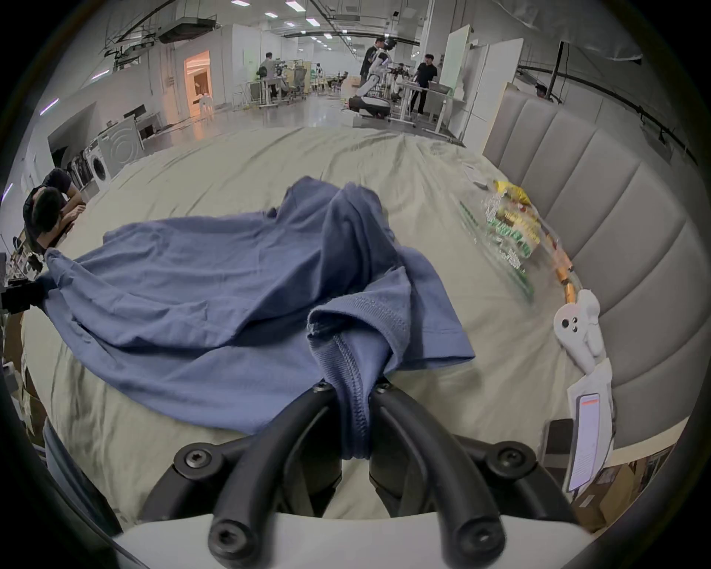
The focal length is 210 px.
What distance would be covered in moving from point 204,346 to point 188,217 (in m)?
0.241

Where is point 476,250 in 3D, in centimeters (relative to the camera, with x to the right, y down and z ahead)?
(20.2, -5.8, 31.2)

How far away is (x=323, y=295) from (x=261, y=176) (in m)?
0.349

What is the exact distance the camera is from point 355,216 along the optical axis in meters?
0.187

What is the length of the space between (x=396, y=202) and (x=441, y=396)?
32.1 cm

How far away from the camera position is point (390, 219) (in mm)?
329

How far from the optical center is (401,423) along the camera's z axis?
0.065m

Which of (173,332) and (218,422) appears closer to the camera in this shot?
(218,422)

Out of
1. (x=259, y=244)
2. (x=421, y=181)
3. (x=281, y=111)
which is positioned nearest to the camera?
(x=259, y=244)

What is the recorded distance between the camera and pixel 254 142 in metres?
0.529

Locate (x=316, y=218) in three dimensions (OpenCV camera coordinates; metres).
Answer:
(-0.056, -0.096, 0.288)

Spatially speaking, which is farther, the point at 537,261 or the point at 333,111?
the point at 333,111

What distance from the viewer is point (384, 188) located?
1.267 ft

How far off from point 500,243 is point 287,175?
438 mm

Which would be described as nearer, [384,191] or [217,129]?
[384,191]

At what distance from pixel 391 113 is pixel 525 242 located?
13.484 ft

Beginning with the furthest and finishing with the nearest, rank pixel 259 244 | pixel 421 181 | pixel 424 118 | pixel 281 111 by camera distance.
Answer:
pixel 424 118 > pixel 281 111 > pixel 421 181 > pixel 259 244

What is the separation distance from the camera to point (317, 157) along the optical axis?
0.456m

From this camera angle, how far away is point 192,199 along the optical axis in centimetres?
33.2

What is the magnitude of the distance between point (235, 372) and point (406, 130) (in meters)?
3.526

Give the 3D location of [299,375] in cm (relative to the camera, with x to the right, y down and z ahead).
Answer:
(-5.0, 8.0, 17.2)

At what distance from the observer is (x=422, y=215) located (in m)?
0.348

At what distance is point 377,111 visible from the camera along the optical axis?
8.854ft
